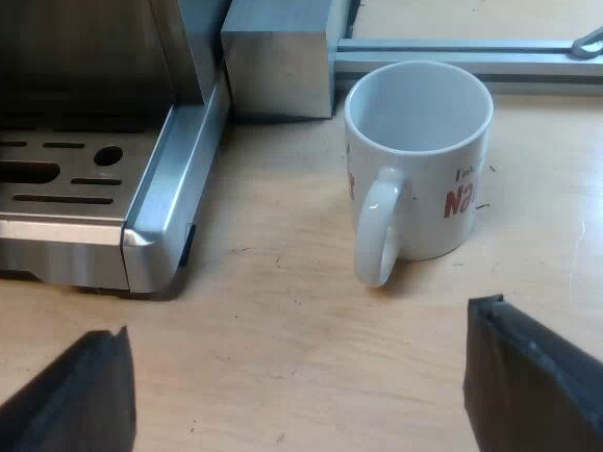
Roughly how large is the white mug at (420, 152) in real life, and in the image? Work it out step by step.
Actual span ≈ 12.1 cm
Opposite edges: (417, 61), (425, 259)
Apparent span = √((425 − 417)² + (259 − 61)²) = 198 px
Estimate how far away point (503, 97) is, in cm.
49.5
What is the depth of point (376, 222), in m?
0.331
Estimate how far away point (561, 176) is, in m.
0.437
